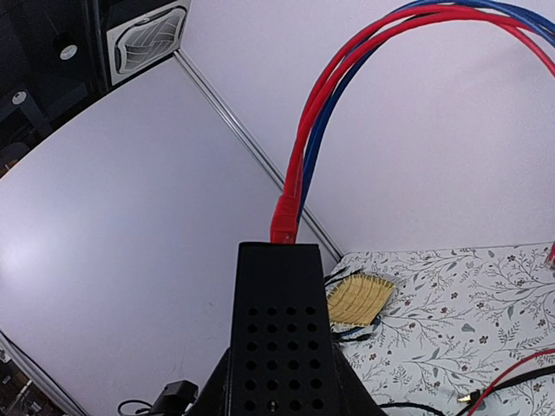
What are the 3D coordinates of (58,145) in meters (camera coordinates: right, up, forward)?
(-0.666, 0.186, 0.709)

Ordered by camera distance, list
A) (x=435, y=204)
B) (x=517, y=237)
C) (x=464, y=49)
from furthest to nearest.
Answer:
(x=435, y=204)
(x=517, y=237)
(x=464, y=49)

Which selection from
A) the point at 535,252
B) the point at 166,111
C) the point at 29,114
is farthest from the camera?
the point at 29,114

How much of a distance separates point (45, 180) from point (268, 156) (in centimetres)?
72.4

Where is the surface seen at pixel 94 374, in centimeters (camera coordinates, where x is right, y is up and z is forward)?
(-55.4, -50.4, 66.6)

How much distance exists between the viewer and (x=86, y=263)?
0.718 metres

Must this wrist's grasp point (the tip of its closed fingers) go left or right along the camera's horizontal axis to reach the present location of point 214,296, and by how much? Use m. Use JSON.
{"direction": "left", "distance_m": 0.200}

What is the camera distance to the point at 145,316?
771mm

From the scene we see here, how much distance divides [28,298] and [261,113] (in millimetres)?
902

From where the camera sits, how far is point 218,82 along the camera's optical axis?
0.884 m

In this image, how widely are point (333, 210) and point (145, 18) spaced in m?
2.478

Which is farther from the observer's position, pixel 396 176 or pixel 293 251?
pixel 396 176

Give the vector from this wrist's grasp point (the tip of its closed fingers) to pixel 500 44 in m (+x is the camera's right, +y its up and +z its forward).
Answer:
(0.321, 0.288, 0.207)

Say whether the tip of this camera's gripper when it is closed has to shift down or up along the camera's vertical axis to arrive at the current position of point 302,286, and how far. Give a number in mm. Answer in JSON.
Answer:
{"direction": "up", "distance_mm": 29}

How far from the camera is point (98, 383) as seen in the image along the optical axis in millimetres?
666

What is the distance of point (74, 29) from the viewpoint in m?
1.817

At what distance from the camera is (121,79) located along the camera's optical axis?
273.4 centimetres

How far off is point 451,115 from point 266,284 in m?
0.509

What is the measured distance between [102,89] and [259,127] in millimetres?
2909

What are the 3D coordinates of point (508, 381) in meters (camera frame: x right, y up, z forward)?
(0.338, -0.257, 0.288)

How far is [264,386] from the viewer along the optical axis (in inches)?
2.44

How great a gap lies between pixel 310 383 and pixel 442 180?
1.954ft

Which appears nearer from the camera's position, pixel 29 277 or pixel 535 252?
pixel 535 252

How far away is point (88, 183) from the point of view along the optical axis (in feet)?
2.446

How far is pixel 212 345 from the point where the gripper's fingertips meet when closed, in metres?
0.869

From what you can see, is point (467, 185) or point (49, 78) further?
point (49, 78)

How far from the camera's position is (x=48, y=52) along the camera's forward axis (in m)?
2.018
